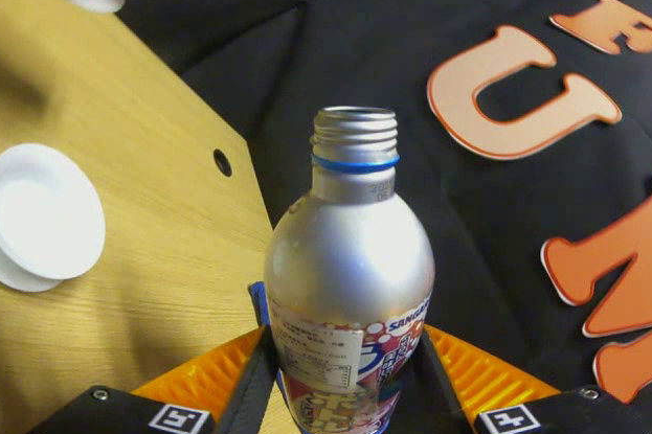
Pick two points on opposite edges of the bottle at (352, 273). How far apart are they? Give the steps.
Actual size ≈ 5.2 cm
Edge pixels: (265, 273), (433, 273)
Size in the image = 433 - 265 = 168 px
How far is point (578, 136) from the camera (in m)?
0.420
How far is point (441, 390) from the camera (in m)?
0.089
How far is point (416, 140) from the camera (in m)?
0.528
